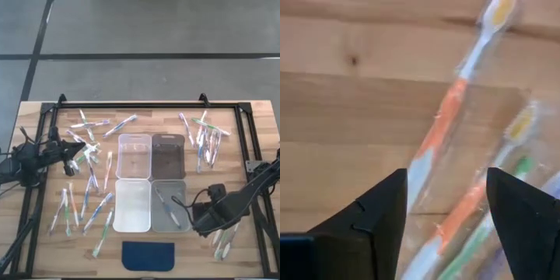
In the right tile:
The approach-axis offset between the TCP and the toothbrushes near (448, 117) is 76 mm.
